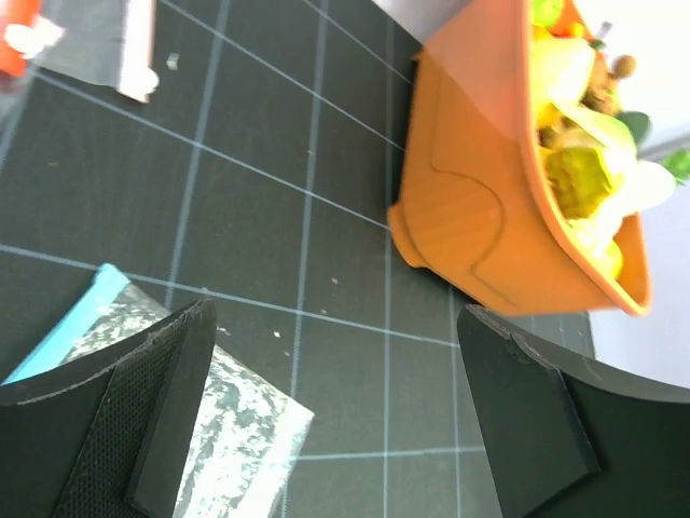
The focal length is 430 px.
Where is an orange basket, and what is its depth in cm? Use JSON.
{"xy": [475, 218], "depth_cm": 37.5}
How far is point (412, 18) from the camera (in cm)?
55.1
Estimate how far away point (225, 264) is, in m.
0.305
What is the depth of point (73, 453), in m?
0.070
